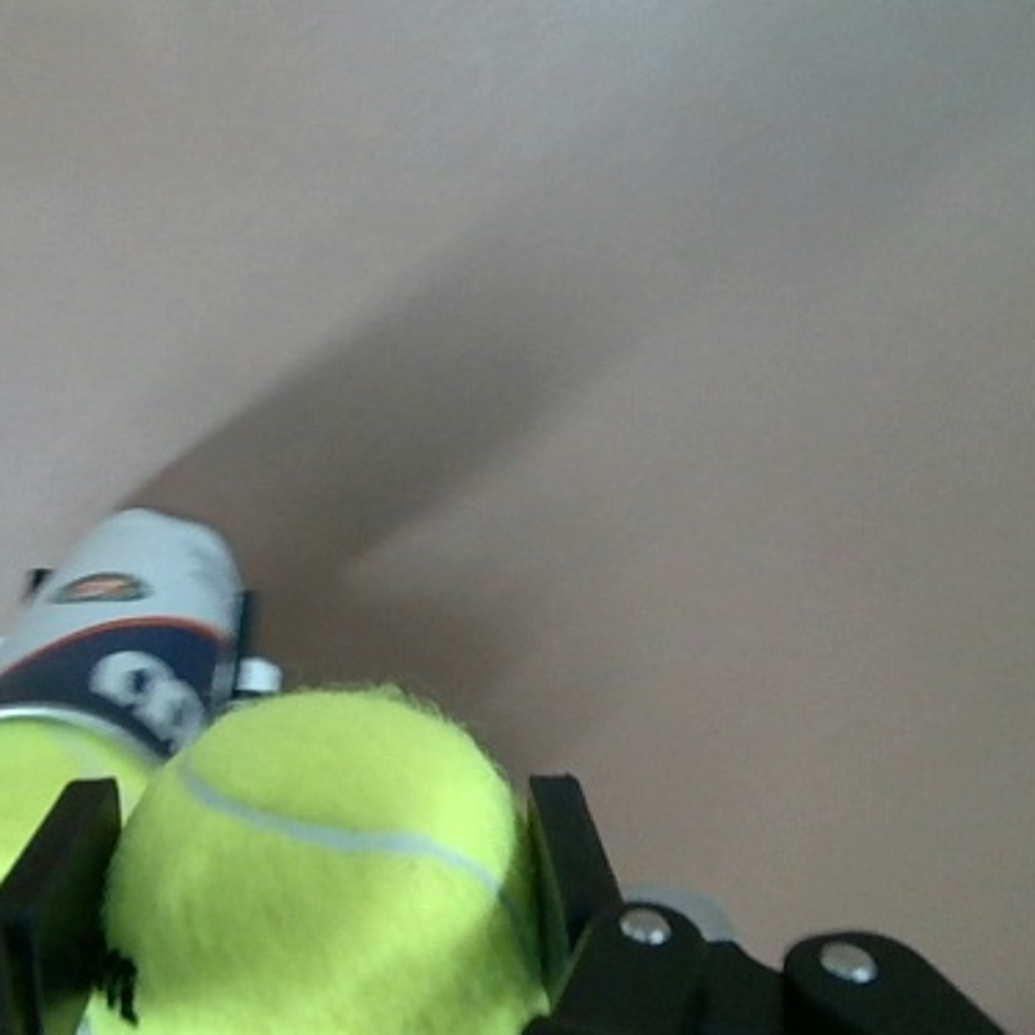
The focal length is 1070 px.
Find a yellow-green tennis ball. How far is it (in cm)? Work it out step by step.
Location: (321, 890)
Edges: (109, 890), (531, 890)
Size in the image = 531 - 109 = 422 px
Actual size ≈ 5.4 cm
Depth = focal length · actual size / size in the image = 1070 · 5.4 / 422 = 13.7 cm
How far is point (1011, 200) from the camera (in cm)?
42.2
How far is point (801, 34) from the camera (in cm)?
41.0
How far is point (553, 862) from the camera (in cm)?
12.9
